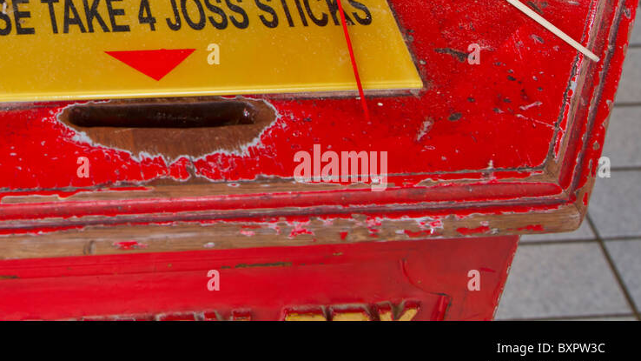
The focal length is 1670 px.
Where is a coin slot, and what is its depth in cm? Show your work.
Pixel: (160, 113)
Edge pixels: (61, 116), (254, 116)
Apparent size = 254 - 61 = 193 px
Actual size ~ 11.8 cm
Depth = focal length * actual size / apparent size = 1670 * 11.8 / 193 = 102.1 cm
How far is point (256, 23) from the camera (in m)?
1.060
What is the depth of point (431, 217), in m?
0.984
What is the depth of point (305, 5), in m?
1.073
